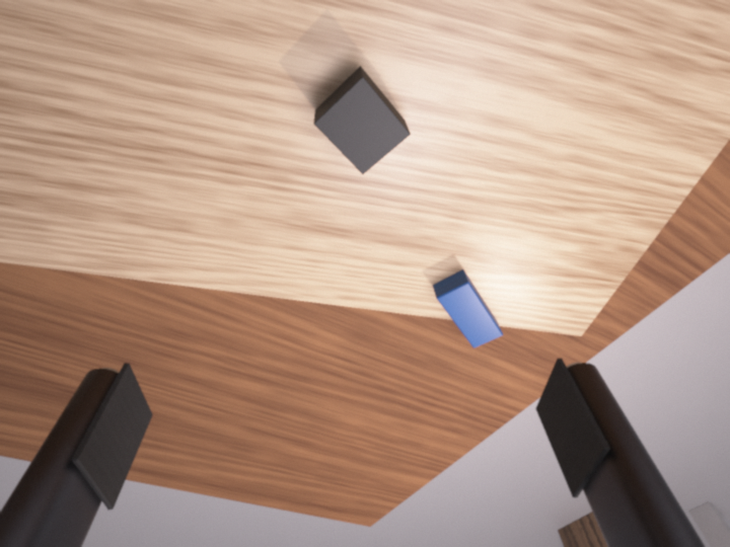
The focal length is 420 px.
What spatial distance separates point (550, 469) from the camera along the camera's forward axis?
198.9 centimetres

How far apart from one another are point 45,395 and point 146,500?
1.862m

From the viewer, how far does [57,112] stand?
28.1 centimetres

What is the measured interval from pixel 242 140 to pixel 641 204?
1.055ft

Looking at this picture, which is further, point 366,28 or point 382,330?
point 382,330

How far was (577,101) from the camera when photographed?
297 mm

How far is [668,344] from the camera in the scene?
4.873ft

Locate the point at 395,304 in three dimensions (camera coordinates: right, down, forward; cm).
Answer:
(2.9, 2.9, 40.4)

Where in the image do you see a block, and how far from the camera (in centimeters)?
[361, 122], 26.8 centimeters

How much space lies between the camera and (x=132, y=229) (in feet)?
1.109

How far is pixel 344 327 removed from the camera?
421mm

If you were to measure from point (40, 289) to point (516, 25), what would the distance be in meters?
0.427

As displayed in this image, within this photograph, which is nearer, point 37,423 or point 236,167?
point 236,167

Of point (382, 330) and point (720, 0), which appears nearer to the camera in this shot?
point (720, 0)

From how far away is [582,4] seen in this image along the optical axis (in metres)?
0.261

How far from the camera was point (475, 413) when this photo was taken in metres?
0.526

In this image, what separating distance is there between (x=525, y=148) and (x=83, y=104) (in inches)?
12.10

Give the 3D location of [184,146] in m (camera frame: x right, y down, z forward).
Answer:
(-0.128, -0.090, 0.300)
